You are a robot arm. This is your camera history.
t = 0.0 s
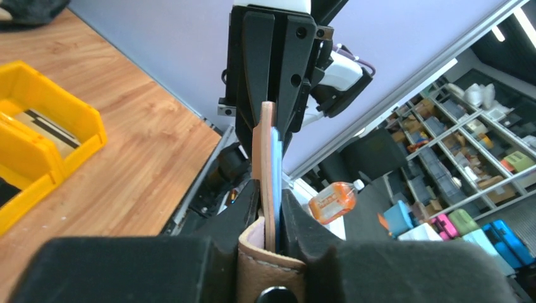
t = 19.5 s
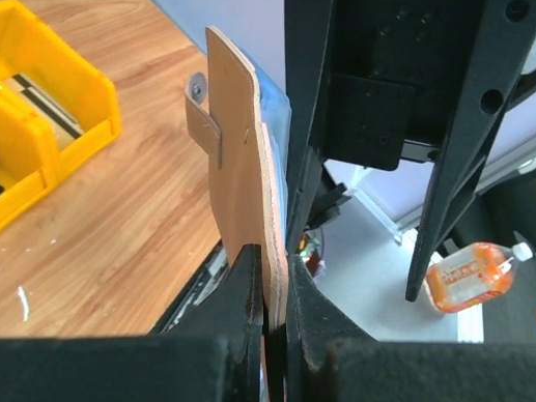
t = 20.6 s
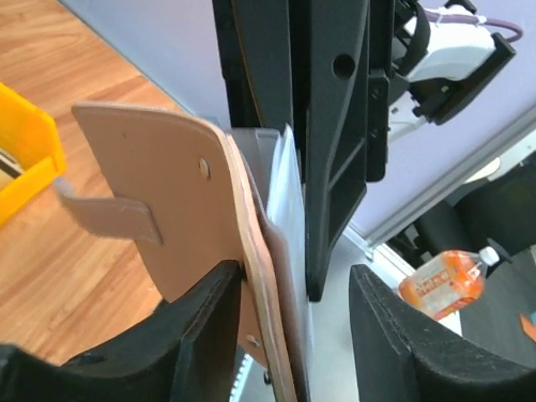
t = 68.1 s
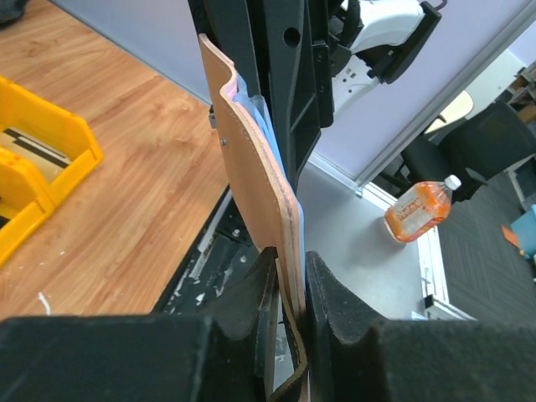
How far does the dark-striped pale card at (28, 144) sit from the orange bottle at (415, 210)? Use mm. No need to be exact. about 756 millimeters
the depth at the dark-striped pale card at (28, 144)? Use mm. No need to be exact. about 556 millimeters
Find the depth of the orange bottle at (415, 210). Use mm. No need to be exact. about 828 millimeters
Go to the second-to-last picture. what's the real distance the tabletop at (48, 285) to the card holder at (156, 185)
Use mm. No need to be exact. about 393 millimeters
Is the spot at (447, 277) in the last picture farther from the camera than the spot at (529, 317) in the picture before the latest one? no
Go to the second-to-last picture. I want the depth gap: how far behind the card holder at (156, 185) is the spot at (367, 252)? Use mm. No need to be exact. about 794 millimeters
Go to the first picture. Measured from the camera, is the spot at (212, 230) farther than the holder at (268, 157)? no
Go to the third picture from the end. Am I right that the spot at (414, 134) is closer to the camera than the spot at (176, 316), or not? yes
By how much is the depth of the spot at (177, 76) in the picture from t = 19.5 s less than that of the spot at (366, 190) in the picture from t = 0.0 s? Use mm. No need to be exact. 3452 millimeters
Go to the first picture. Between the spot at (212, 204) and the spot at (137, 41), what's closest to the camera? the spot at (212, 204)
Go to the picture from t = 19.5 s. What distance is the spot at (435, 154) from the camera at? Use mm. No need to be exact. about 220 millimeters
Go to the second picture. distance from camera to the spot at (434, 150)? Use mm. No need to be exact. about 219 millimeters
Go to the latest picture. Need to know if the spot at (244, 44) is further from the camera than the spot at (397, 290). no
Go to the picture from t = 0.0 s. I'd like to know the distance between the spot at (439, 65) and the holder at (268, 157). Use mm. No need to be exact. about 816 millimeters
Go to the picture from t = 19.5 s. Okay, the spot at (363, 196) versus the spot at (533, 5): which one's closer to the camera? the spot at (533, 5)
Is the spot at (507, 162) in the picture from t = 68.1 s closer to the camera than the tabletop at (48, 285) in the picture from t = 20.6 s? no
